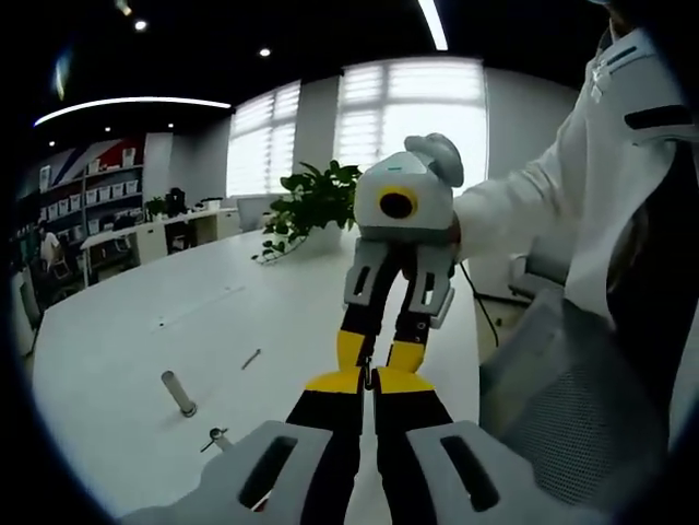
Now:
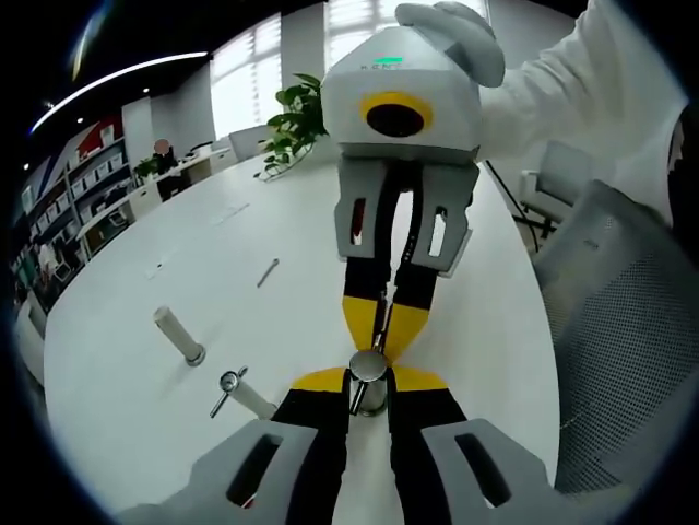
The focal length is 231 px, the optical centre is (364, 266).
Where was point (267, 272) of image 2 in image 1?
[250, 359]
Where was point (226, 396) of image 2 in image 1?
[212, 442]
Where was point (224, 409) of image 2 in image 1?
[210, 450]
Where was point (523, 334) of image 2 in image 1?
hidden
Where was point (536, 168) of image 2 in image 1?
[526, 252]
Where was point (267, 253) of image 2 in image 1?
[256, 336]
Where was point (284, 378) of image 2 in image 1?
hidden
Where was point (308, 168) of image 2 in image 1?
[302, 257]
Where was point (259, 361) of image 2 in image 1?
[239, 423]
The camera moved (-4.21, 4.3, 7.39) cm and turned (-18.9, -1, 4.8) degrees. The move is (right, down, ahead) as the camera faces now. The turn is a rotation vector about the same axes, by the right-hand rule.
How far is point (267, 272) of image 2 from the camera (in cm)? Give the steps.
Match in image 1: (250, 359)
Lens distortion: too large to triangulate
Depth ≈ 27.4 cm
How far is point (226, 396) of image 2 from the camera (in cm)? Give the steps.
Match in image 1: (212, 442)
Lens distortion: too large to triangulate
Depth ≈ 9.7 cm
